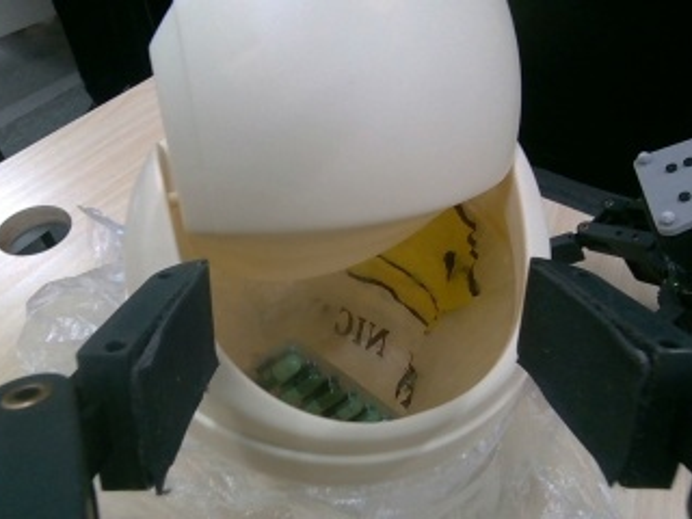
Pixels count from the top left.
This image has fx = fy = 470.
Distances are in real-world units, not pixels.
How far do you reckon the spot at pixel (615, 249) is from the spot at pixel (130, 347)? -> roughly 31.2 centimetres
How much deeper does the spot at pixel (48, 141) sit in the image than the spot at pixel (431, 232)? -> roughly 19.0 centimetres
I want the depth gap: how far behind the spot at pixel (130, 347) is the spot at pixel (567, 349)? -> roughly 2.1 centimetres
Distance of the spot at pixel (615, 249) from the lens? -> roughly 30.3 centimetres
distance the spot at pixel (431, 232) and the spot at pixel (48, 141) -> roughly 36.2 centimetres
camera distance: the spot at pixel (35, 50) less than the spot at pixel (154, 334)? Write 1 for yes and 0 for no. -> 0
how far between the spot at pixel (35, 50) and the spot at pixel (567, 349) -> roughly 214.2 centimetres
